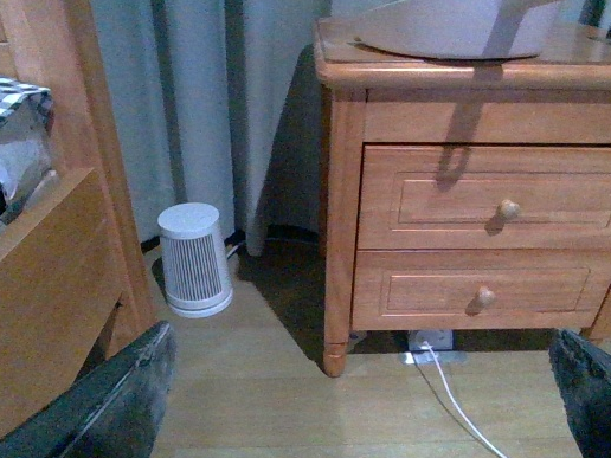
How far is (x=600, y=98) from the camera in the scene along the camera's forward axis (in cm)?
53.4

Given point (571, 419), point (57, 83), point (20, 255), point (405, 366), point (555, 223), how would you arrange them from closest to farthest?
1. point (571, 419)
2. point (20, 255)
3. point (57, 83)
4. point (555, 223)
5. point (405, 366)

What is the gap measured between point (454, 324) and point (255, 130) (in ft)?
1.577

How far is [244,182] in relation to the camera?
90.2 centimetres

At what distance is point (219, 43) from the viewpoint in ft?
2.695

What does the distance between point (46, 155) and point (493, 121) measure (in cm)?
48.4

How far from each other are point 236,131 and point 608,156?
1.987 ft

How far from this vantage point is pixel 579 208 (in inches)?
23.69

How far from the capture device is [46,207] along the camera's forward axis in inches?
17.98

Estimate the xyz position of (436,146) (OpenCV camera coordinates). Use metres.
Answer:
(0.155, -0.098, 0.556)

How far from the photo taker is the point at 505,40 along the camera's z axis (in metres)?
0.485

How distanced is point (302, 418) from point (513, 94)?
0.520 metres

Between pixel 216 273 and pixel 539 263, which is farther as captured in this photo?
pixel 216 273

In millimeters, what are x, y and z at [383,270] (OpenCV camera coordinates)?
(107, 57, 649)

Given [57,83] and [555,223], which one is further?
[555,223]

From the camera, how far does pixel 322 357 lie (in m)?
0.789

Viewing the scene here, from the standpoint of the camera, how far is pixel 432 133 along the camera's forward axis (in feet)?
1.793
